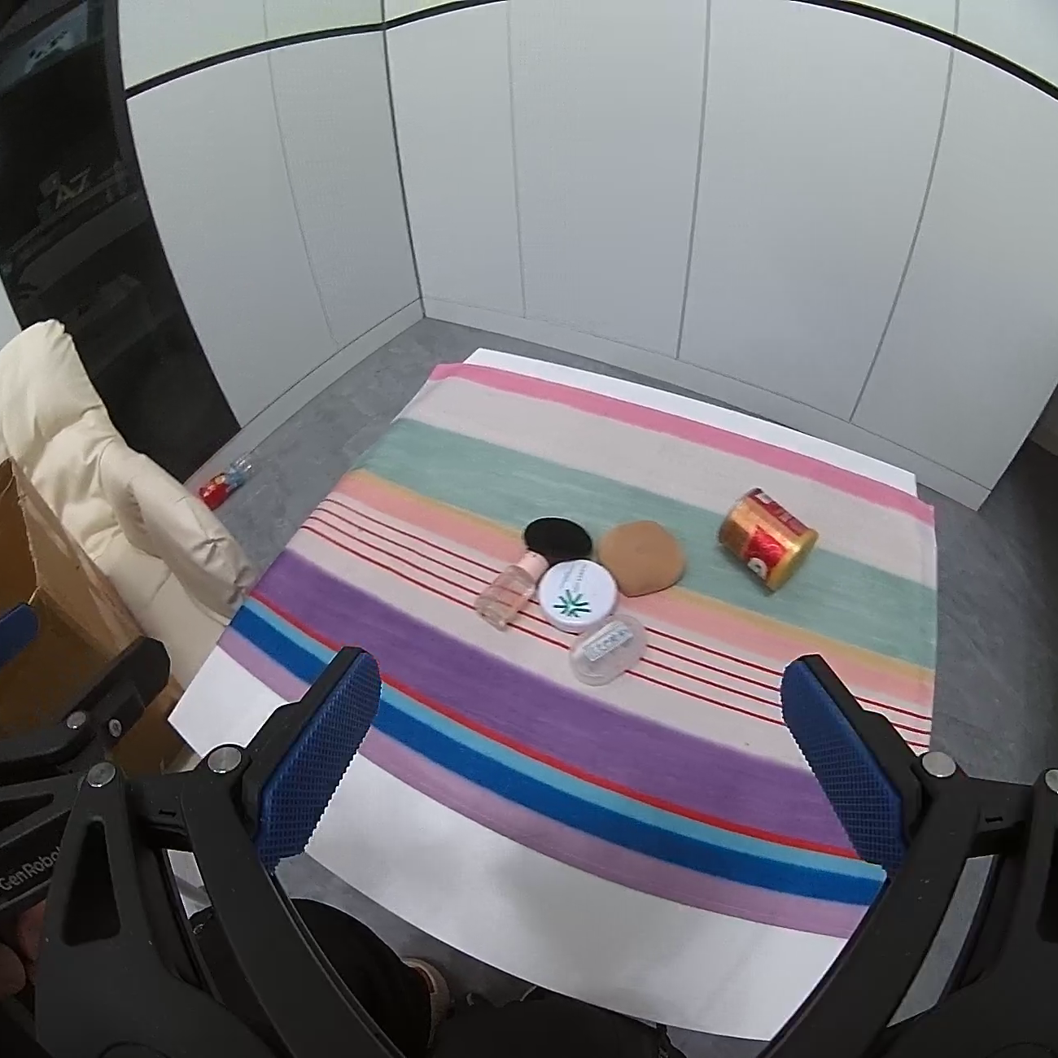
- foreground pick, the counter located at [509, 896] vs the striped cloth: the counter
- the tan sponge depth estimate: 15.2 inches
- the white round jar width estimate: 2.3 inches
- depth at the black round lid: 15.8 inches
